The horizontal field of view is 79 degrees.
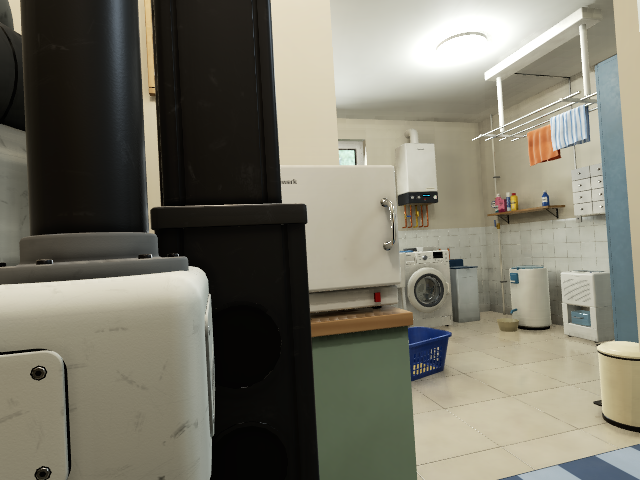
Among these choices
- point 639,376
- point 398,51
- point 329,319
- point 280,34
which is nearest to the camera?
point 329,319

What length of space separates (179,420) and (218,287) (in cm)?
14.5

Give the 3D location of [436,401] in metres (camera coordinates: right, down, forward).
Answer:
(0.696, 0.965, 2.310)

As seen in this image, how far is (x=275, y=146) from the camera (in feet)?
1.01

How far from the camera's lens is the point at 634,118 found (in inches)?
67.24

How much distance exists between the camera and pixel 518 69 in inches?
133.63

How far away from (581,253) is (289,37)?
12.329 ft

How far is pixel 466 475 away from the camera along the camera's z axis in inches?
61.72

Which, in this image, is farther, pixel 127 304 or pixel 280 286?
pixel 280 286

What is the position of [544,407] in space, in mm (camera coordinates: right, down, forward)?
(1247, 930, 2146)

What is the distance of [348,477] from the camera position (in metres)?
0.83

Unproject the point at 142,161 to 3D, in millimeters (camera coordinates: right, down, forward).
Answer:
(-92, -41, 199)

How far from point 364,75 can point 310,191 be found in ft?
10.00

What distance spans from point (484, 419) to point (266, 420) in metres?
2.14

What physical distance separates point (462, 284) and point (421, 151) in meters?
1.64

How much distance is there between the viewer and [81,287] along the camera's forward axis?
138 millimetres

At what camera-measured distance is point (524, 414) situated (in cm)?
207.6

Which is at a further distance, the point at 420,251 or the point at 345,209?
the point at 420,251

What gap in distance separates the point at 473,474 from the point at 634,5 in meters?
2.12

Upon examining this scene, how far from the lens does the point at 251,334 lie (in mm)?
284

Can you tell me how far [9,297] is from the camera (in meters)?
0.13

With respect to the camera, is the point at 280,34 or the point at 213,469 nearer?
the point at 213,469

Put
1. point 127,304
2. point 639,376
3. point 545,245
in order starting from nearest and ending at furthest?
point 127,304
point 639,376
point 545,245
